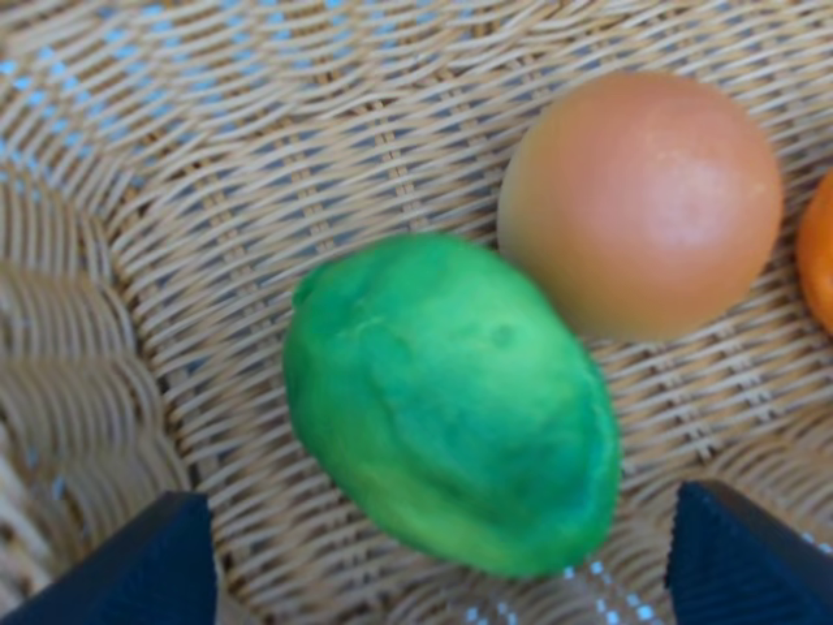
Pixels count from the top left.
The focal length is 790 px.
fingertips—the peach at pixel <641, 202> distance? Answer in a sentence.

The peach at pixel <641, 202> is located 8.5 centimeters from the end effector's fingertips.

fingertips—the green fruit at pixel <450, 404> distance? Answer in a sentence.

The green fruit at pixel <450, 404> is located 2.4 centimeters from the end effector's fingertips.

